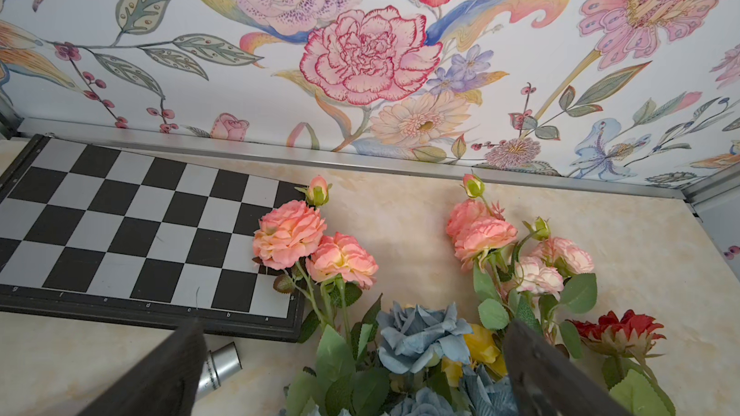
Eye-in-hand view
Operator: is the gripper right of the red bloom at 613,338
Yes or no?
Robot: no
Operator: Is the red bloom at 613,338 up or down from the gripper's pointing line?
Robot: down
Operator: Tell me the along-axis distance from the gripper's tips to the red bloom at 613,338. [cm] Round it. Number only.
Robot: 16
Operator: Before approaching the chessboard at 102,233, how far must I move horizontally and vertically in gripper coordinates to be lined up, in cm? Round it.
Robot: left: 25 / down: 10
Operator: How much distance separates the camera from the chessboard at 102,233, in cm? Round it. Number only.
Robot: 30
